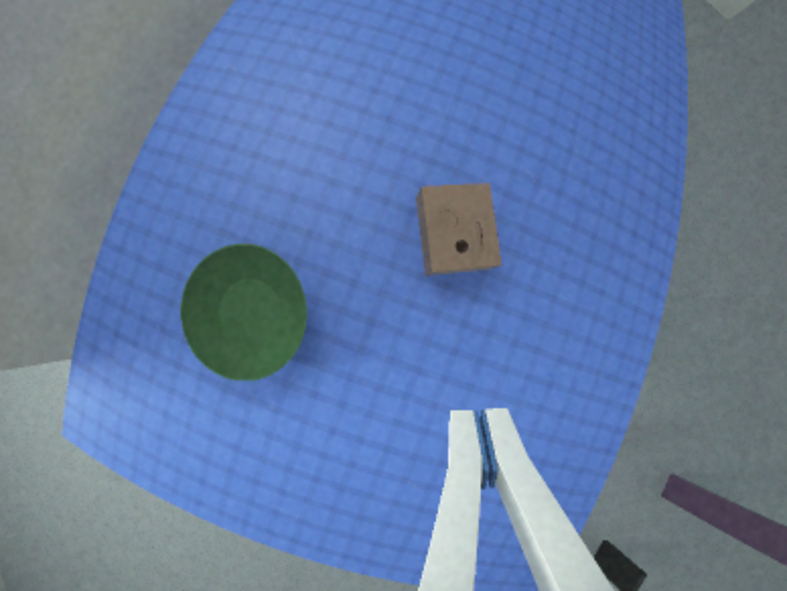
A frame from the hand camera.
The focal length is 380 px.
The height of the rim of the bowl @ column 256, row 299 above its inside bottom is 0.026 metres.
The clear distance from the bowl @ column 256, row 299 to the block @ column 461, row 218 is 0.101 metres.
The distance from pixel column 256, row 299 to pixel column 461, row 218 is 0.185 metres.
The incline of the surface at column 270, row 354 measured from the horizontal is 44°.
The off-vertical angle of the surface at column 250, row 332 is 90°.
